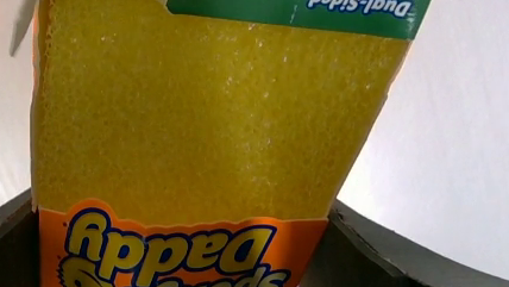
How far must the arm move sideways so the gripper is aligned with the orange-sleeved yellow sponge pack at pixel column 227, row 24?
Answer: 1.0cm to the right
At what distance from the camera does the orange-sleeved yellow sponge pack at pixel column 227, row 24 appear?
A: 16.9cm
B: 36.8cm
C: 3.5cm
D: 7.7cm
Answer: D
